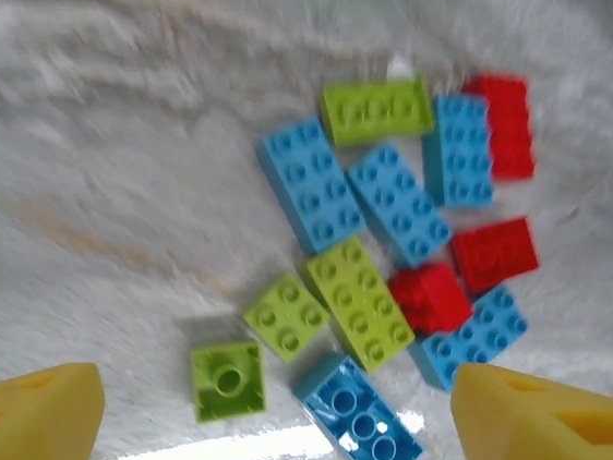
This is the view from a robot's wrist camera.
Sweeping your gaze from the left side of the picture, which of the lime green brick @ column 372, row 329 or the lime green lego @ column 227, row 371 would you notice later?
the lime green brick
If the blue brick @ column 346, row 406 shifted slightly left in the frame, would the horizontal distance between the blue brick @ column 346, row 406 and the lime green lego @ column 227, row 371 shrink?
yes
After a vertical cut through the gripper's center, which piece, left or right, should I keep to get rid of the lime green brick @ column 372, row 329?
left
